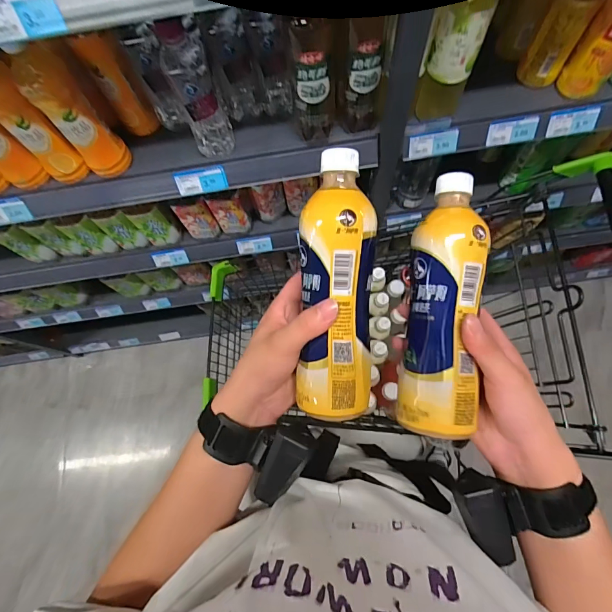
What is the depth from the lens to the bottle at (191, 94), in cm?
51.9
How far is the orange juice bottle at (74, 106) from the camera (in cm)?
52.3
